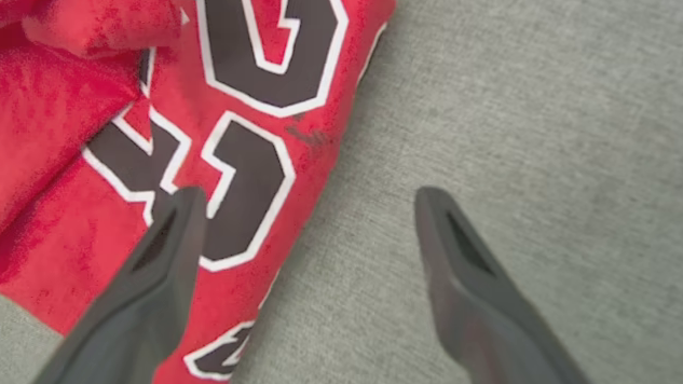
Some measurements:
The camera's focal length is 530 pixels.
**Question:** Which one is more distant from the lens: the spot at pixel [333, 323] or the spot at pixel [122, 11]?
**Answer:** The spot at pixel [333, 323] is farther.

**Question:** How far into the scene is the spot at pixel [117, 191], counting from the camera?
**Answer:** Roughly 15.5 centimetres from the viewpoint.

**Question:** What's the spatial distance between the spot at pixel [59, 304] and the spot at pixel [190, 112]?
**Answer:** Close to 7.7 centimetres.

**Question:** What is the depth value of the spot at pixel [190, 112]?
**Answer:** It's 14.7 centimetres away.

**Question:** Can you tell how far the spot at pixel [49, 113] is from the camera?
**Answer:** It's roughly 15.7 centimetres from the lens.

